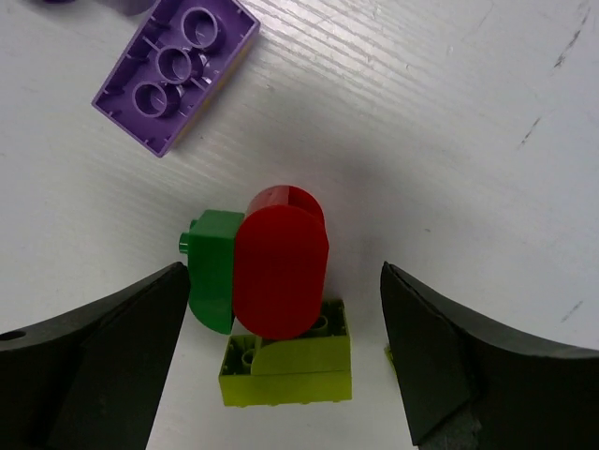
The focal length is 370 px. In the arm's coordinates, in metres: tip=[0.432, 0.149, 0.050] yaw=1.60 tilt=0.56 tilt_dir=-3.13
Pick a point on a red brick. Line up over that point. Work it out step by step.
Red brick: pixel (282, 247)
Going straight down, the gripper lands at: (284, 267)
Error right in the picture: about -0.001 m
Error up in the picture: about 0.009 m
Picture right, in the arm's axes = (cos(yaw), sin(yaw)) = (cos(1.60), sin(1.60)) = (-0.029, 1.000)
Picture up, in the arm's axes = (-sin(yaw), cos(yaw)) = (-1.000, -0.029)
Move = error right * picture right + error up * picture up = -0.001 * (-0.029, 1.000) + 0.009 * (-1.000, -0.029) = (-0.009, -0.001) m
New position = tip + move = (0.432, 0.149) + (-0.009, -0.001) = (0.423, 0.148) m
Length of the move = sqrt((-0.009)^2 + (-0.001)^2) = 0.009 m
Lined up to begin with (within 0.02 m)? 0.009 < 0.02, so yes
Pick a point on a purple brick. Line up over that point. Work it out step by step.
Purple brick: pixel (176, 70)
Going straight down, the gripper lands at: (284, 267)
Error right in the picture: about -0.041 m
Error up in the picture: about 0.076 m
Picture right, in the arm's axes = (cos(yaw), sin(yaw)) = (cos(1.60), sin(1.60)) = (-0.029, 1.000)
Picture up, in the arm's axes = (-sin(yaw), cos(yaw)) = (-1.000, -0.029)
Move = error right * picture right + error up * picture up = -0.041 * (-0.029, 1.000) + 0.076 * (-1.000, -0.029) = (-0.075, -0.043) m
New position = tip + move = (0.432, 0.149) + (-0.075, -0.043) = (0.357, 0.106) m
Length of the move = sqrt((-0.075)^2 + (-0.043)^2) = 0.086 m
Lined up to begin with (within 0.02 m)? 0.086 >= 0.02, so no
